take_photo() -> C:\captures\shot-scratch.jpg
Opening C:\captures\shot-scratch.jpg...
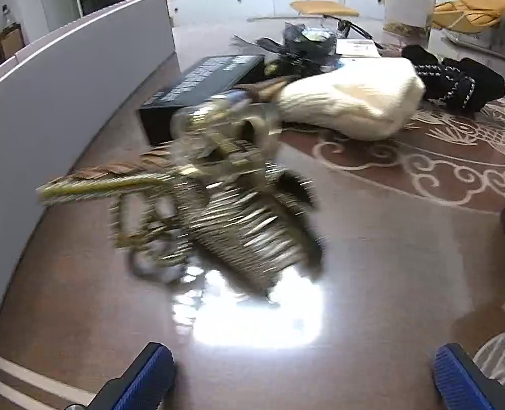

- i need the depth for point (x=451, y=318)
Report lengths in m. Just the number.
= 0.103
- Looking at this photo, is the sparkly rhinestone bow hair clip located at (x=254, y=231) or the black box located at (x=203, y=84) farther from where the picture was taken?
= black box
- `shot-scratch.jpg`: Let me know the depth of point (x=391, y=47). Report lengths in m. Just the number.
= 0.349
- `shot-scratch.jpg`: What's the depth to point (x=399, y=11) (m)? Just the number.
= 0.386
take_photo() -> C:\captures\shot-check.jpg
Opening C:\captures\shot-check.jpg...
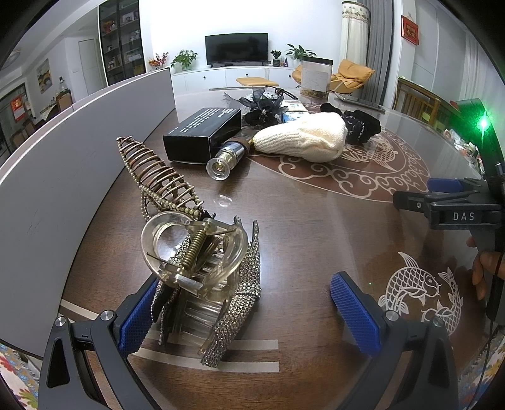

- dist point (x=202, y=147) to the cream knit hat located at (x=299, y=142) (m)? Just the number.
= 0.095
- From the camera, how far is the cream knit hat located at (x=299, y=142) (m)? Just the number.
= 0.174
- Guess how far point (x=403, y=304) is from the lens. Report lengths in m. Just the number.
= 0.093
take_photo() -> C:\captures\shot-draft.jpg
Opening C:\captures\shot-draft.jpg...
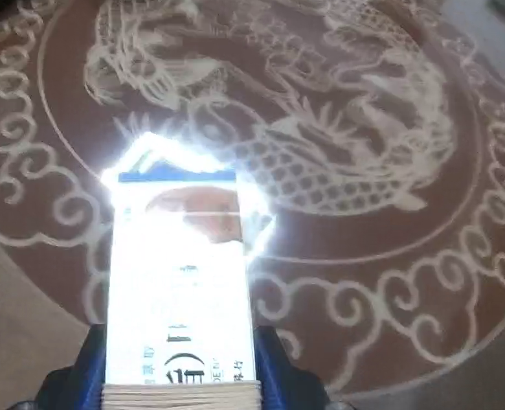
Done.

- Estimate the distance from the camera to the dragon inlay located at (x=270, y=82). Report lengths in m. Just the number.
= 0.180
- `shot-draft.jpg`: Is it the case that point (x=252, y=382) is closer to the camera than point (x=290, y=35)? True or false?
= True
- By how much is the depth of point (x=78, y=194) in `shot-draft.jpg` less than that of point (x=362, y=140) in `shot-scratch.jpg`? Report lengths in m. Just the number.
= 0.055
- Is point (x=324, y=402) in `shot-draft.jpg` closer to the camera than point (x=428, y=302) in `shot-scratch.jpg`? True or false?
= True
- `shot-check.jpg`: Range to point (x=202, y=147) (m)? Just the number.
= 0.176
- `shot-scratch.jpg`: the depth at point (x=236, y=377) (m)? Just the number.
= 0.101
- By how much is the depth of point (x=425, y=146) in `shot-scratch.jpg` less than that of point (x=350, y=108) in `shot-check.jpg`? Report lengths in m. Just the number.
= 0.199
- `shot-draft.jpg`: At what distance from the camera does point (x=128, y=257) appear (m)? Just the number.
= 0.112
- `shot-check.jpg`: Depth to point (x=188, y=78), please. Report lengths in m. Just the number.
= 2.209
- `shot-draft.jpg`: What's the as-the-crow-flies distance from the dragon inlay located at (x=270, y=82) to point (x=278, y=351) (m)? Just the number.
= 0.123
